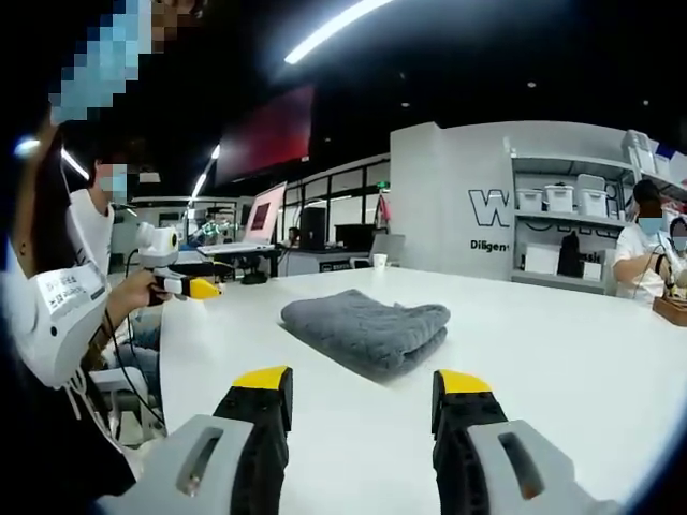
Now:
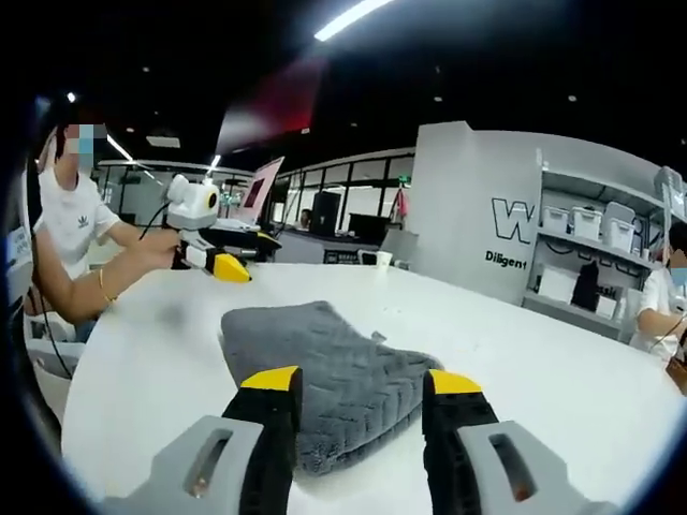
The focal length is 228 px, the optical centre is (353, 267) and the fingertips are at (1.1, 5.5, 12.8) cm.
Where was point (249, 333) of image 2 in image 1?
[311, 313]
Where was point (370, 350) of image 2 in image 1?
[397, 310]
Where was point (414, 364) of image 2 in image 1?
[431, 310]
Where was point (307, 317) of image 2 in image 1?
[345, 300]
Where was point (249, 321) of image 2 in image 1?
[305, 307]
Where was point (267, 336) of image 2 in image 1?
[324, 313]
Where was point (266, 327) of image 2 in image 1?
[320, 309]
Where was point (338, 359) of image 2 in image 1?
[378, 317]
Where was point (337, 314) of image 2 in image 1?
[365, 296]
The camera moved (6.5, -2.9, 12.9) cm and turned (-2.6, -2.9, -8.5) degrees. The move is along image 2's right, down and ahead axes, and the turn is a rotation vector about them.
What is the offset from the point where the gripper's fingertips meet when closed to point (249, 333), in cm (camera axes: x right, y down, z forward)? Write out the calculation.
In image 1: (311, 313)
Lens distortion: too large to triangulate
Estimated depth ≈ 24.7 cm
Right of the camera ≈ -12.6 cm
Down from the camera ≈ 7.9 cm
Offset = (right, down, depth) − fingertips = (-12.6, 7.9, 24.7) − (1.1, 5.5, 12.8) = (-13.7, 2.4, 11.9) cm
Between the fingers? no
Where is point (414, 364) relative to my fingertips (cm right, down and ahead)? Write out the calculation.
In image 1: (431, 310)
Lens distortion: too large to triangulate
Estimated depth ≈ 21.3 cm
Right of the camera ≈ 6.3 cm
Down from the camera ≈ 9.9 cm
Offset = (right, down, depth) − fingertips = (6.3, 9.9, 21.3) − (1.1, 5.5, 12.8) = (5.2, 4.4, 8.5) cm
Between the fingers? no
